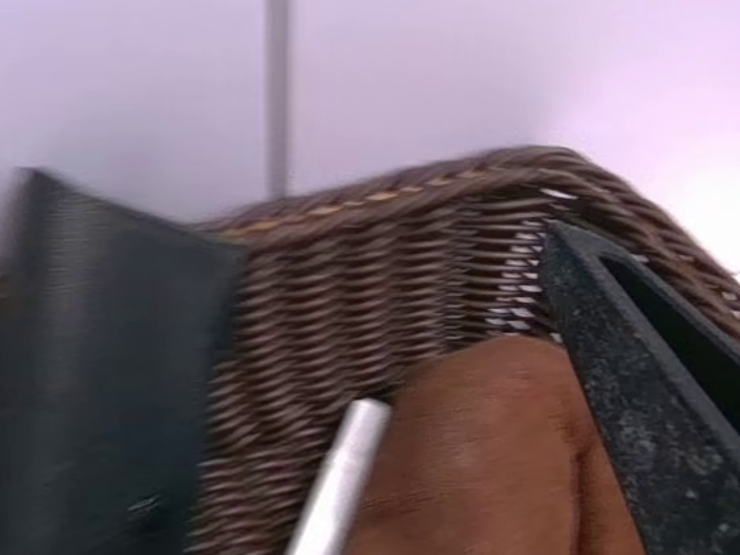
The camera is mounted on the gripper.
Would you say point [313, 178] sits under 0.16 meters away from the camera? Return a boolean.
false

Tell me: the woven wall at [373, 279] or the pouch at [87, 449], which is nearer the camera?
the pouch

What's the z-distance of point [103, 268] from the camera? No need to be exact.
around 0.21 meters

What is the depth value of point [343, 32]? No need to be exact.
around 0.24 meters

